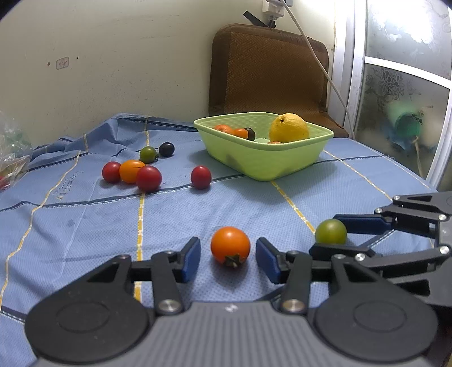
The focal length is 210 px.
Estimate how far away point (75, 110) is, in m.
0.344
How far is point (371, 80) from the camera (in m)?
0.454
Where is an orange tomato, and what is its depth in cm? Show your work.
Position in the image: (229, 245)
Edges: (211, 238), (249, 254)
Size in pixels = sqrt((249 - 211)^2 + (254 - 238)^2) = 41 px
Actual size: about 2.7 cm
Distance from the camera = focal length * actual size / size in pixels = 210 * 2.7 / 41 = 13.8 cm
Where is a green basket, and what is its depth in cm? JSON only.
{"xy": [258, 159], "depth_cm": 22.9}
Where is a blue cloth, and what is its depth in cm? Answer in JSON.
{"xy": [87, 222], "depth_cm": 17.5}
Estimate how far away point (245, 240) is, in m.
0.140
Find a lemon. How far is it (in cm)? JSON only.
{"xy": [288, 128], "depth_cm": 28.9}
